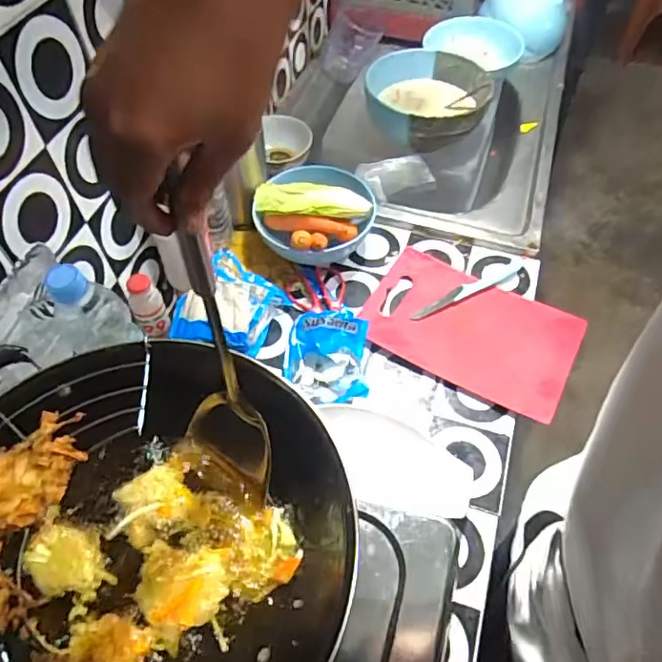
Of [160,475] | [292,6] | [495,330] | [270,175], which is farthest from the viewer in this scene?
[270,175]

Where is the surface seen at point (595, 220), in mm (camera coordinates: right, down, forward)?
(1023, -426, 2077)

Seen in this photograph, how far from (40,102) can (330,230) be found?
15.69 inches

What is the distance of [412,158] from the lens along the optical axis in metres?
0.860

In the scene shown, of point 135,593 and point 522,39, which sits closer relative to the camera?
point 135,593

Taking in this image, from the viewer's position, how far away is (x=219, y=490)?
44.5 centimetres

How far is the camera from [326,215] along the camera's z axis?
2.527ft

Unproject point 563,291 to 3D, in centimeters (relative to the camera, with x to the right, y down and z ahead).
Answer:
(80.7, -13.7, 186.6)

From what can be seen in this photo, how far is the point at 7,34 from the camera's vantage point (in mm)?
440

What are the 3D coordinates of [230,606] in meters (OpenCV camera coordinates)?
(-0.075, 0.205, 0.401)

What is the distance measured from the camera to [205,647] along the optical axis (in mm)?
387

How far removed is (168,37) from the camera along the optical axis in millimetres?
211

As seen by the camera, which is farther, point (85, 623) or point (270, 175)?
point (270, 175)

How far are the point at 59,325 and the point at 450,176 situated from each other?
63.8 centimetres

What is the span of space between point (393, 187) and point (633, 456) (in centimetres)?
65.1

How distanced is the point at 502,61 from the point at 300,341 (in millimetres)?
754

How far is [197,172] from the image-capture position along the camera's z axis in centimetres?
24.9

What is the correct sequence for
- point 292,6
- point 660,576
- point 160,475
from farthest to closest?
1. point 160,475
2. point 660,576
3. point 292,6

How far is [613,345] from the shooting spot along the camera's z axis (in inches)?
67.41

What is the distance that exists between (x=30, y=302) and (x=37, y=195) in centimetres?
10.5

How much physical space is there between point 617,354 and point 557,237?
0.530m

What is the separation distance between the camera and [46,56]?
484 mm
